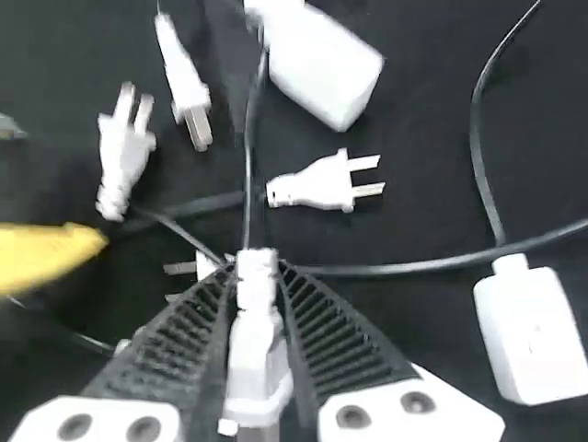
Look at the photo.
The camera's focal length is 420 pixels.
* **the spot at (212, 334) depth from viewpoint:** 3.8 inches
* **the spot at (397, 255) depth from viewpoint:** 7.7 inches
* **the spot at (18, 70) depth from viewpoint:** 8.7 inches
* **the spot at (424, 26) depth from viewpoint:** 8.9 inches
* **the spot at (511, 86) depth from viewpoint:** 8.5 inches
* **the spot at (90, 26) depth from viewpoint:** 8.9 inches
